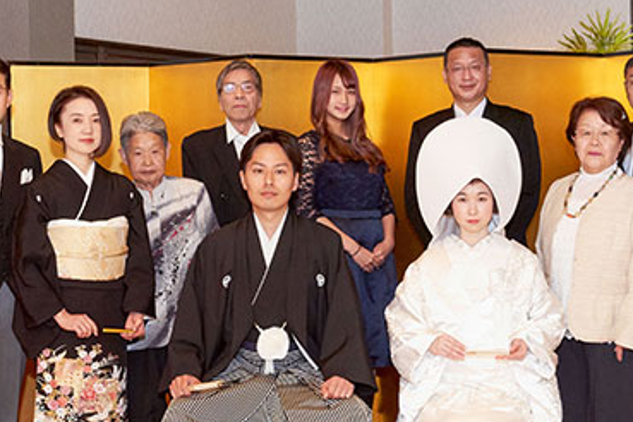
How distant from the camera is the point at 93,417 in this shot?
153 inches

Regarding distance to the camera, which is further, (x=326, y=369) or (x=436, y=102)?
(x=436, y=102)

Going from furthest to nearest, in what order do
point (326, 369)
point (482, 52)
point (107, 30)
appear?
point (107, 30)
point (482, 52)
point (326, 369)

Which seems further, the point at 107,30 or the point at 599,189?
the point at 107,30

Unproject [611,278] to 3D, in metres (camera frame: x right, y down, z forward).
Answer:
(0.99, 0.23, 3.95)

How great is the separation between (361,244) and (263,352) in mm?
912

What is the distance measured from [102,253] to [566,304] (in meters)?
1.59

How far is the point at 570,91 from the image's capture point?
5.35 metres

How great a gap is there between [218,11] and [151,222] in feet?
14.6

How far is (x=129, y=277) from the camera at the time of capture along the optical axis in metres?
4.00

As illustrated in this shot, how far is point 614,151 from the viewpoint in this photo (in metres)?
4.06

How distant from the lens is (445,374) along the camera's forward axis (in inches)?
150

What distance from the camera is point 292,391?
3.70m

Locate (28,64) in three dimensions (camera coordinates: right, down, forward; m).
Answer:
(-1.27, -0.65, 5.24)

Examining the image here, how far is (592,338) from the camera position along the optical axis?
3.97 metres

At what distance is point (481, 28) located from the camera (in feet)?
29.3

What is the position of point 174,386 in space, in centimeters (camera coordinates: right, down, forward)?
(-45, 56, 375)

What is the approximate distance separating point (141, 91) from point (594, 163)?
2.41 meters

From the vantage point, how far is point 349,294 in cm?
383

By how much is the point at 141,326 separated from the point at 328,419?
2.55 ft

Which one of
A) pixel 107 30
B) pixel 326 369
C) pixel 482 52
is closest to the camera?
pixel 326 369

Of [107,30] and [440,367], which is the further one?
[107,30]

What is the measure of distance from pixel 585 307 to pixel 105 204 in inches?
65.0
